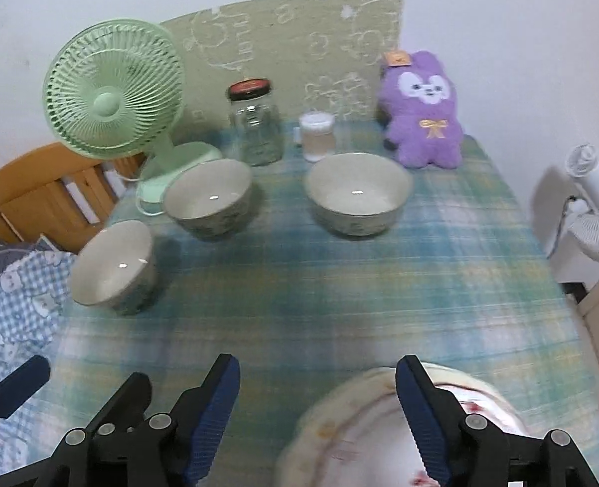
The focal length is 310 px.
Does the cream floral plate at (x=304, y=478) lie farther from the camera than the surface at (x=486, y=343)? no
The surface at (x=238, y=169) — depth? 40.8 centimeters
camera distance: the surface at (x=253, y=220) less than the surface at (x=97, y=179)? yes
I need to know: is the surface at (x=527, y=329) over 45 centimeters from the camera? no
